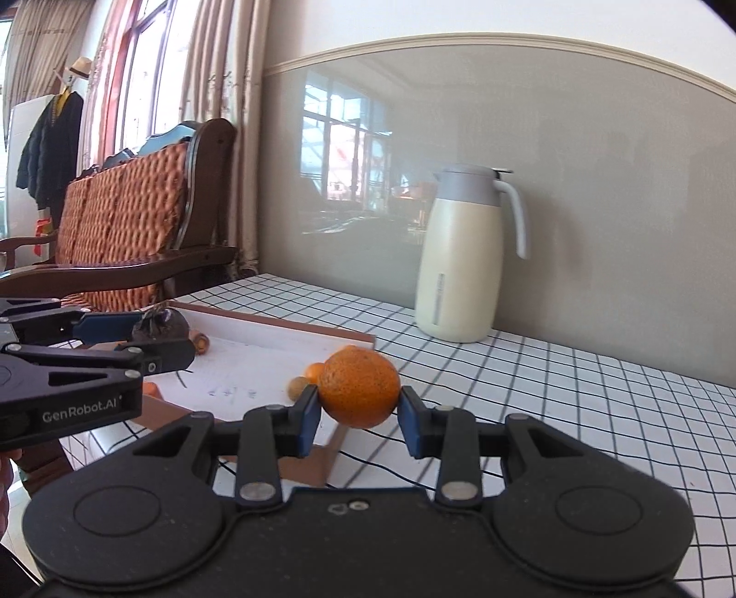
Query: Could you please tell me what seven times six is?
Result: Forty-two.
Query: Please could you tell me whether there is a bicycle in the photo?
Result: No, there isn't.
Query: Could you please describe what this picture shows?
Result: A black gripper holds an orange fruit above a table with a checked cloth, with a shallow box of other items, a cream jug and a wooden sofa beyond it.
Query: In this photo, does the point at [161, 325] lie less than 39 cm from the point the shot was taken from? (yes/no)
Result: yes
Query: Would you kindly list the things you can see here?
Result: I can see gripper jaws, an orange fruit, a shallow box, a jug, a checked tablecloth, a sofa, curtains and hanging clothes.
